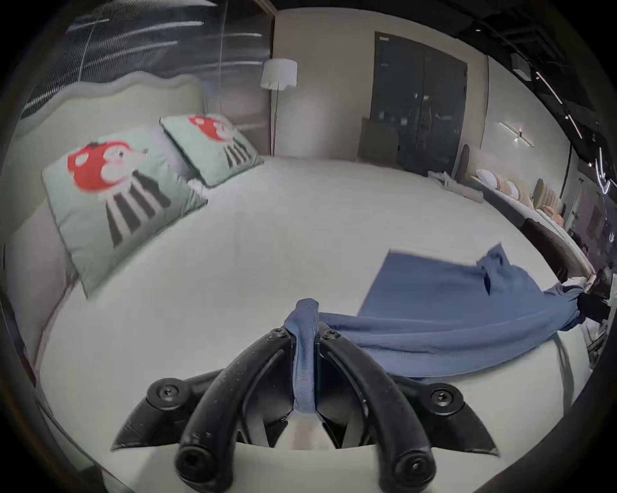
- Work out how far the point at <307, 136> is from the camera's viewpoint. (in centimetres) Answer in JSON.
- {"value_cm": 222.9}
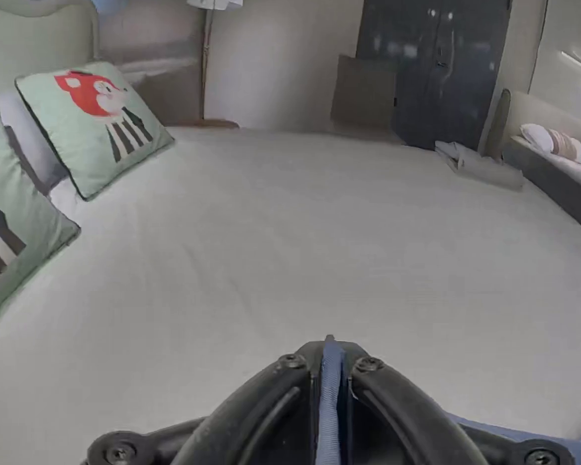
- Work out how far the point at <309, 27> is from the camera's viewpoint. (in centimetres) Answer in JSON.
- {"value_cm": 200.3}
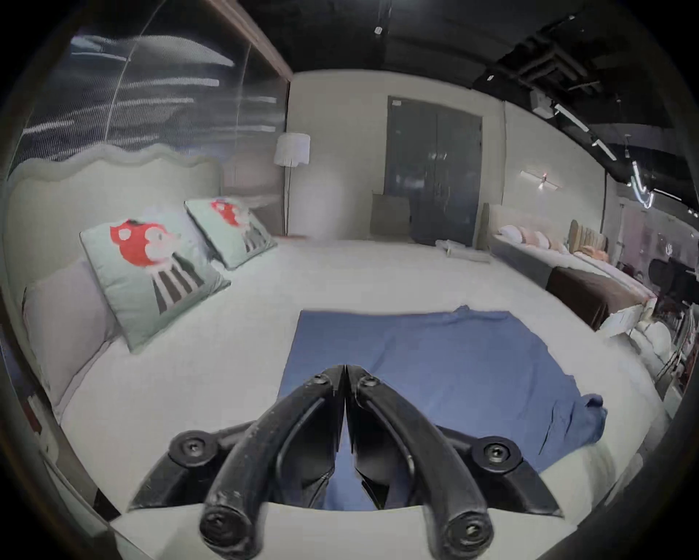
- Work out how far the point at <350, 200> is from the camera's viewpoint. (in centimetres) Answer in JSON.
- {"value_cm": 266.2}
